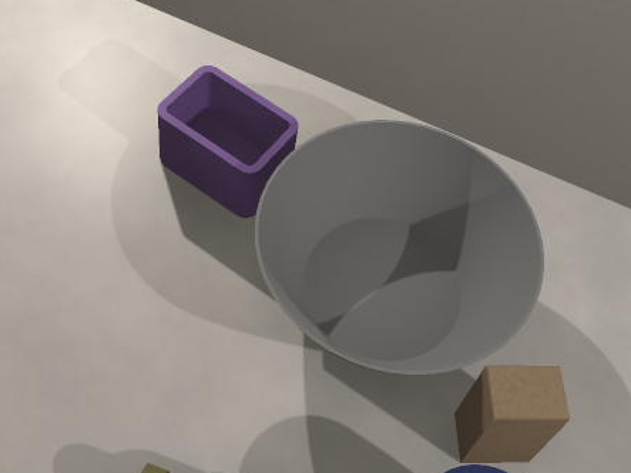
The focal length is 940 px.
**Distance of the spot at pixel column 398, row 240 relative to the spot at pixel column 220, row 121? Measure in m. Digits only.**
0.17

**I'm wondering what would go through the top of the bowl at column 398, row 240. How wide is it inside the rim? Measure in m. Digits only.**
0.19

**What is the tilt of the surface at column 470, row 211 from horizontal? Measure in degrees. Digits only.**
62

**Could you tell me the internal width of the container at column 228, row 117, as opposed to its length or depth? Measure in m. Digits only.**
0.05

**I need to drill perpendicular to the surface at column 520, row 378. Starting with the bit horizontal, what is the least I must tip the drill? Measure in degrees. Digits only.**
90

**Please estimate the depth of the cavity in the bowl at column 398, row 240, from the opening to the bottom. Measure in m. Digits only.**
0.07

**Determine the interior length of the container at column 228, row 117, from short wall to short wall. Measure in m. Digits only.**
0.08

